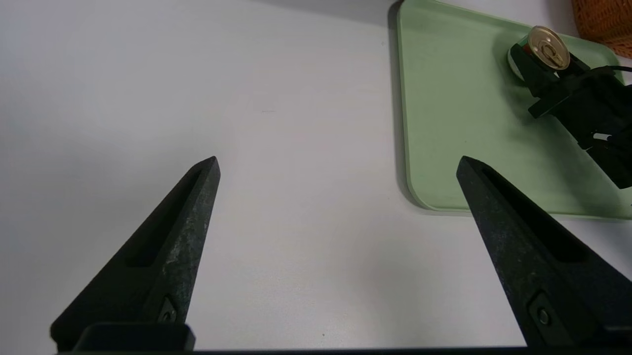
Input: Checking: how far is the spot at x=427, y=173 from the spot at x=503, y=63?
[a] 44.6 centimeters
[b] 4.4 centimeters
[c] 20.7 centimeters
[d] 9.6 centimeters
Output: c
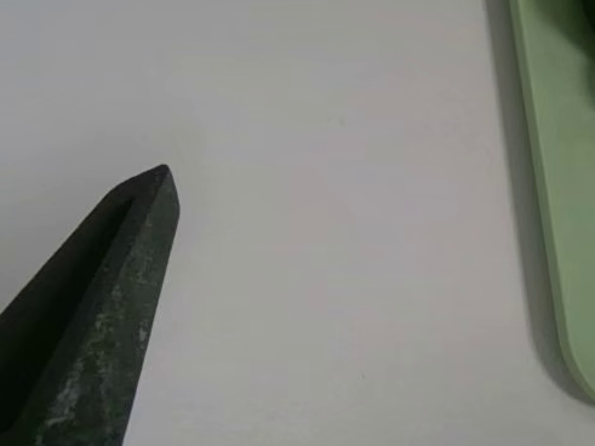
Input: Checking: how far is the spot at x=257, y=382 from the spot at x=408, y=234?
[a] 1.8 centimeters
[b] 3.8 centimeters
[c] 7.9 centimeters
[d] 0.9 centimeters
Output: c
